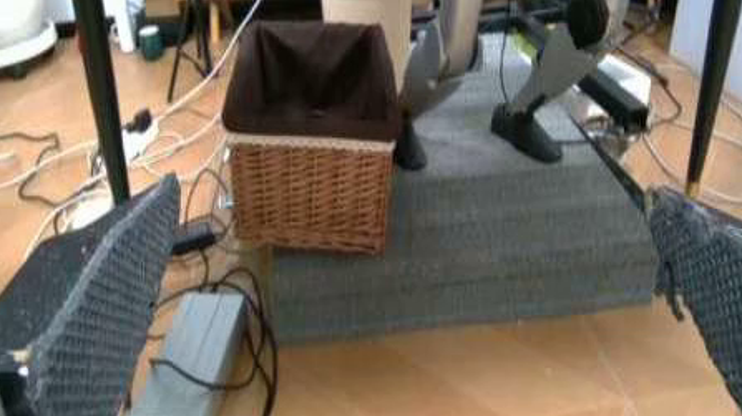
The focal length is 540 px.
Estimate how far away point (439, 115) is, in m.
1.446
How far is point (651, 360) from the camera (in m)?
0.967
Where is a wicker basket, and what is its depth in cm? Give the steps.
Position in the image: (309, 191)
Opposite edges: (233, 187), (388, 198)
Span in pixels = sqrt((388 - 233)^2 + (198 - 187)^2) = 155 px
True span: about 28.7 cm
Depth = focal length * true span / span in pixels = 540 * 28.7 / 155 = 100.0 cm
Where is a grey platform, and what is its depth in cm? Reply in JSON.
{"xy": [500, 236], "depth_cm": 106.4}
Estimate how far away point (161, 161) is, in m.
1.602
